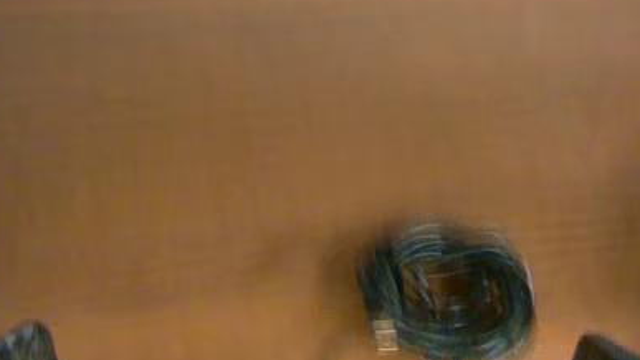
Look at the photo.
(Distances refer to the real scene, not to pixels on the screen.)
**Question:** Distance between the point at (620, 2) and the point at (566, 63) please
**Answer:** It comes to 13.1 centimetres.

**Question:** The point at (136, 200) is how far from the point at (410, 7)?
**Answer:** Close to 31.1 centimetres.

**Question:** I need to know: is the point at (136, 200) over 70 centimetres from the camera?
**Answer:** nope

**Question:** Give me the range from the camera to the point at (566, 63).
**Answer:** Depth: 49.2 centimetres.

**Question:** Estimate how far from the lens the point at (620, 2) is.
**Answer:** Looks like 55.2 centimetres.

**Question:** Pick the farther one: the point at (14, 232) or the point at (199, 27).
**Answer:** It's the point at (199, 27).

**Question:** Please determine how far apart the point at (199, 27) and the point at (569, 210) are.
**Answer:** Around 33.9 centimetres, point to point.

